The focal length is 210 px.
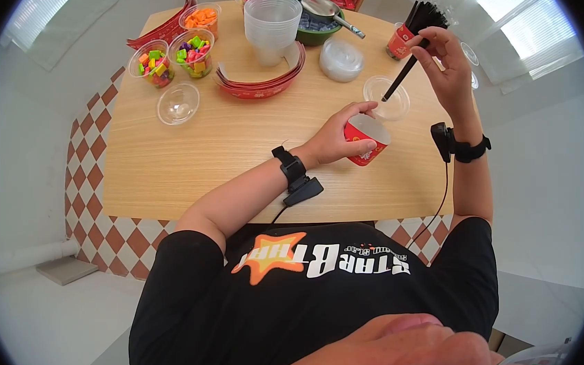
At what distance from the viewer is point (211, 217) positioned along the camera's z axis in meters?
0.310

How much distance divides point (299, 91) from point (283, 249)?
0.322 m

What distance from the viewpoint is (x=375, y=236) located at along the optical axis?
29.0 cm

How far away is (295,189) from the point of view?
369 millimetres

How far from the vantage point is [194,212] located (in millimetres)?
310

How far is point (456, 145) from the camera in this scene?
0.850 ft

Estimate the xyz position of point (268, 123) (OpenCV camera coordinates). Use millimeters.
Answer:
(-46, -118, 412)

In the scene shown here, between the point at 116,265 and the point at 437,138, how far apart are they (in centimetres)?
170.5

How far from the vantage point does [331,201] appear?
403 mm

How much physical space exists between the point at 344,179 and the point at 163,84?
0.443 metres

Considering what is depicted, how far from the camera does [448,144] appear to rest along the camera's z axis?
0.910 ft

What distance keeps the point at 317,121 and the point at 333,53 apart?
6.23 inches

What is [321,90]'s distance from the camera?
1.393ft

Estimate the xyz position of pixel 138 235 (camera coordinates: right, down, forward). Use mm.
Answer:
(-943, 318, 1025)

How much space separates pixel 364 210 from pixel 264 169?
0.225 m

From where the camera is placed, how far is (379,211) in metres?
0.437

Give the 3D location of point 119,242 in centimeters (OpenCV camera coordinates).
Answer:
(-109.5, 37.1, 97.5)

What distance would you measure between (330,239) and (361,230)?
5.8 centimetres
